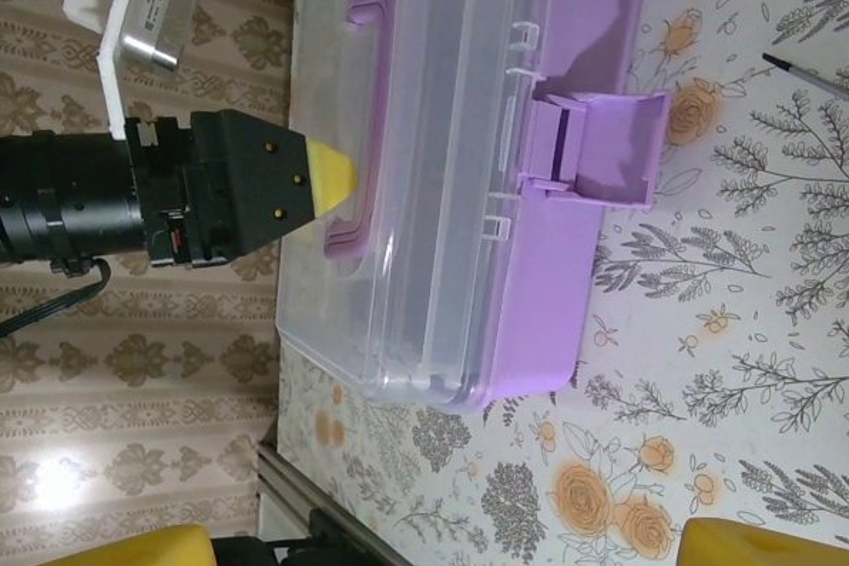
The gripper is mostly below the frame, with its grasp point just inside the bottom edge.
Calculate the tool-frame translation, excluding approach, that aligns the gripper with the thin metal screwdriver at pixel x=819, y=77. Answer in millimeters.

right: 146 millimeters; up: 72 millimeters

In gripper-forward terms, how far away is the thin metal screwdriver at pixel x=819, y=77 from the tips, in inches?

6.4 inches

